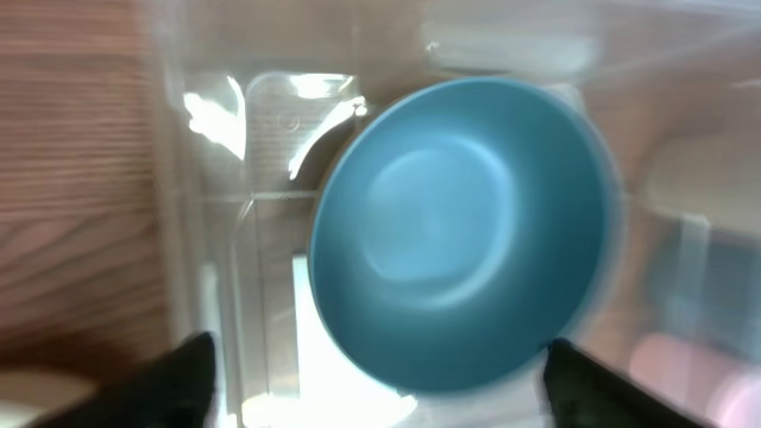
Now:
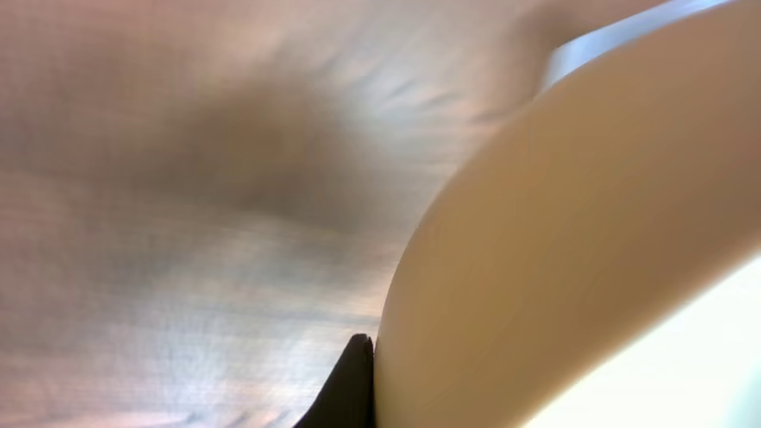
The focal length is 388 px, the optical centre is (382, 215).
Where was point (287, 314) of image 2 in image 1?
out of view
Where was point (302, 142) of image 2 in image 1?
out of view
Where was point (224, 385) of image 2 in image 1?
out of view
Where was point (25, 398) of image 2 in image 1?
out of view
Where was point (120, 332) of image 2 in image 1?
out of view
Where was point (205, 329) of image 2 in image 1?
out of view
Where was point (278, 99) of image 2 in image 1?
out of view
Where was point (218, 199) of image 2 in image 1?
out of view
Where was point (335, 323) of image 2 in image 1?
out of view
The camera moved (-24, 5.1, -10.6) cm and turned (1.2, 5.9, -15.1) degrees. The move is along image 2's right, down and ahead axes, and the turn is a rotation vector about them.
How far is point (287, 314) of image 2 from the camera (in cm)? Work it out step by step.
Same point in image 1: out of view, so can't triangulate
Depth ≈ 30.8 cm
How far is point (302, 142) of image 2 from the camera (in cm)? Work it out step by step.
Same point in image 1: out of view, so can't triangulate
Depth ≈ 28.5 cm
